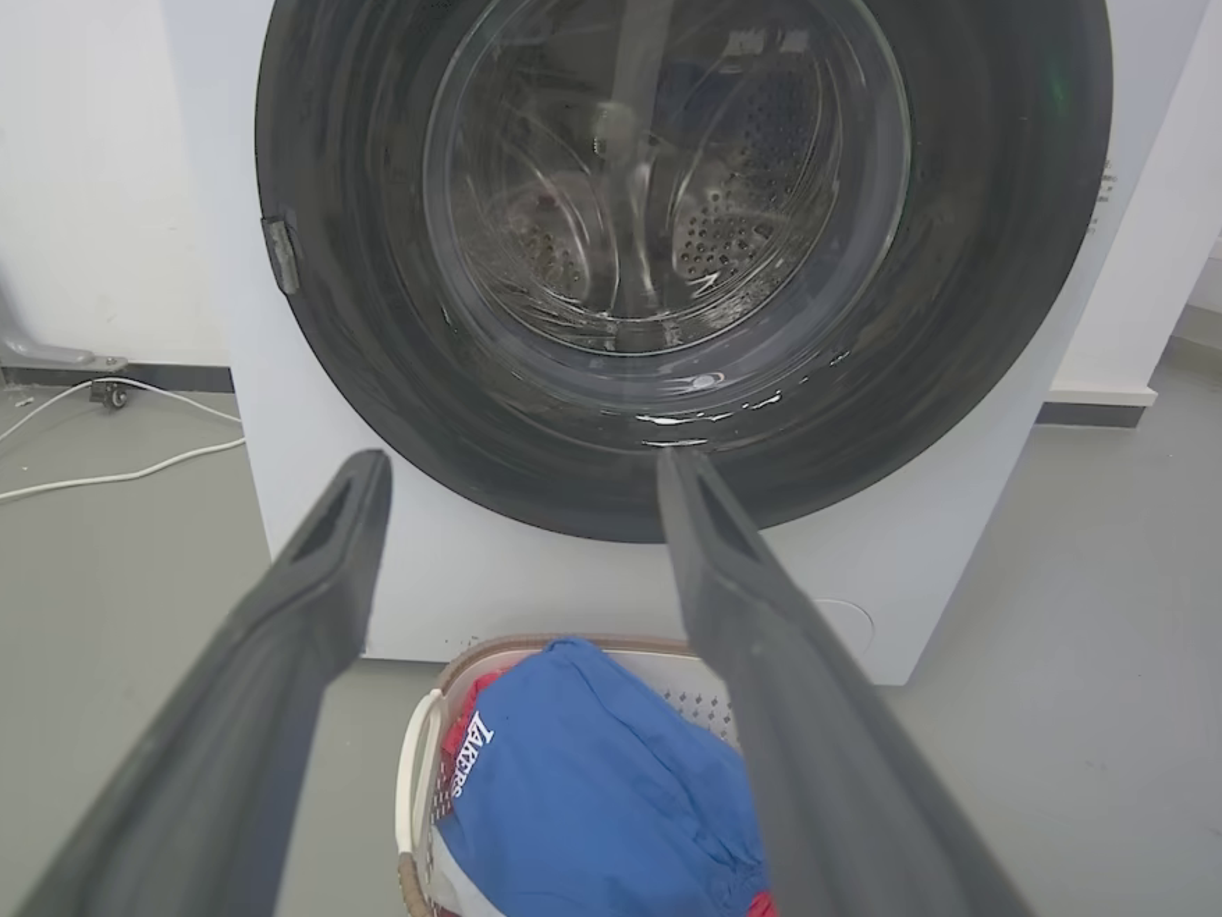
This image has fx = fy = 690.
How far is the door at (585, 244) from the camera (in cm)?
41.1
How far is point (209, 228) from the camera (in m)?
0.455
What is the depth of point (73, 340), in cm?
115.3
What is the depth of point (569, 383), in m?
0.522
